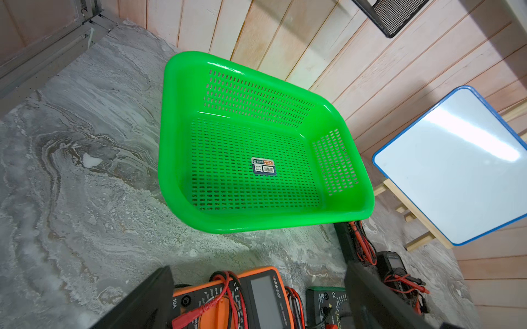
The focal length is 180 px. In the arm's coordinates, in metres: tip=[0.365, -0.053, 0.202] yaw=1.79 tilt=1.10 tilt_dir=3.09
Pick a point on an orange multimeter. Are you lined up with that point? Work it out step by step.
Orange multimeter: pixel (256, 302)
Where the gripper would land if lowered vertically: (196, 283)
Error right in the picture ≈ 0.073 m
Error up in the picture ≈ -0.018 m
Picture right, in the arm's axes = (cos(yaw), sin(yaw)) = (cos(1.79), sin(1.79)) = (-0.217, 0.976)
Picture up, in the arm's axes = (-sin(yaw), cos(yaw)) = (-0.976, -0.217)
Move = error right × picture right + error up × picture up = 0.073 × (-0.217, 0.976) + (-0.018) × (-0.976, -0.217) = (0.002, 0.075) m
Goal = tip + move = (0.365, -0.053) + (0.002, 0.075) = (0.367, 0.022) m
Distance to move = √(0.002² + 0.075²) = 0.075 m
Lined up (within 0.02 m)? 0.075 ≥ 0.02, so no
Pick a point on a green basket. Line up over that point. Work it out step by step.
Green basket: pixel (177, 136)
Where the gripper would land if lowered vertically: (196, 283)
Error right in the picture ≈ -0.058 m
Error up in the picture ≈ 0.138 m
Picture right, in the arm's axes = (cos(yaw), sin(yaw)) = (cos(1.79), sin(1.79)) = (-0.217, 0.976)
Picture up, in the arm's axes = (-sin(yaw), cos(yaw)) = (-0.976, -0.217)
Move = error right × picture right + error up × picture up = -0.058 × (-0.217, 0.976) + 0.138 × (-0.976, -0.217) = (-0.122, -0.087) m
Goal = tip + move = (0.365, -0.053) + (-0.122, -0.087) = (0.243, -0.140) m
Distance to move = √((-0.122)² + (-0.087)²) = 0.150 m
Lined up already (within 0.02 m)? 0.150 ≥ 0.02, so no
